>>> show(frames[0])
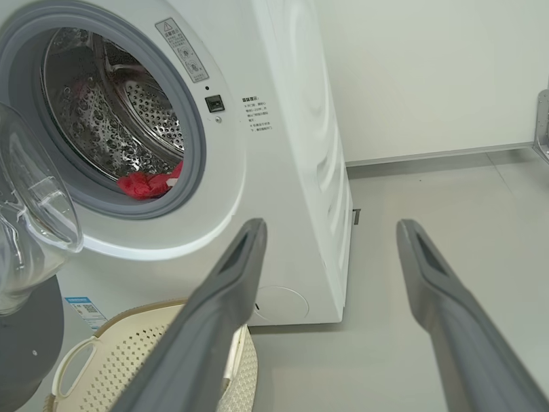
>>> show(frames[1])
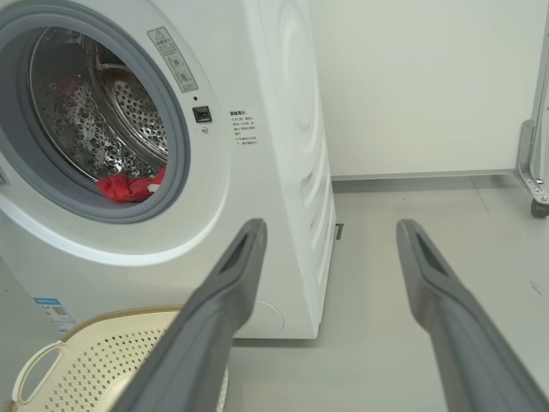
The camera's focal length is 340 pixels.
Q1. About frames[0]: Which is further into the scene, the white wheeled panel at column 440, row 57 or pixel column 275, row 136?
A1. white wheeled panel at column 440, row 57

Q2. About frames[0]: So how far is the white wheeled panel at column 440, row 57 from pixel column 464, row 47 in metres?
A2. 0.061

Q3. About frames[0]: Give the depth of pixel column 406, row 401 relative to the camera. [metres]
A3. 0.472

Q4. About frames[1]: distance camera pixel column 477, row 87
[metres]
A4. 0.846

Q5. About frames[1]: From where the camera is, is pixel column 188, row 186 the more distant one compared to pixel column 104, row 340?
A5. No.

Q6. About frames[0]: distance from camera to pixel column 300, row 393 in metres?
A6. 0.541

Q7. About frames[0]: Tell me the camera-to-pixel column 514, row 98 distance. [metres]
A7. 0.846

